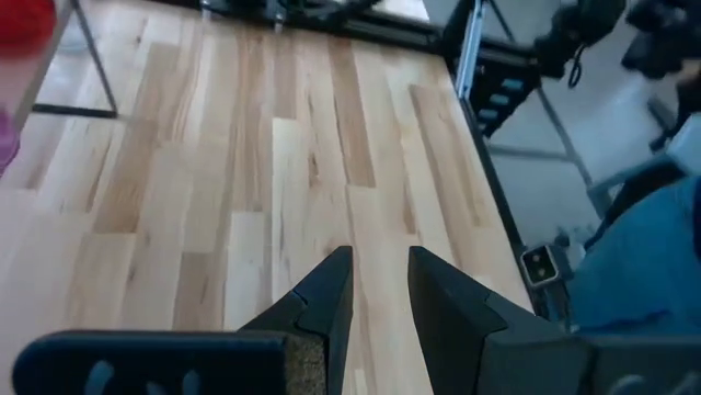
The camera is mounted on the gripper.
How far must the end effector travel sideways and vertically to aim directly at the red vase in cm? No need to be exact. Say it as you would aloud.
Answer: left: twenty-three centimetres, up: eight centimetres
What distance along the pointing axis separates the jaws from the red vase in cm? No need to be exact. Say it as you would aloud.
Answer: seventeen centimetres
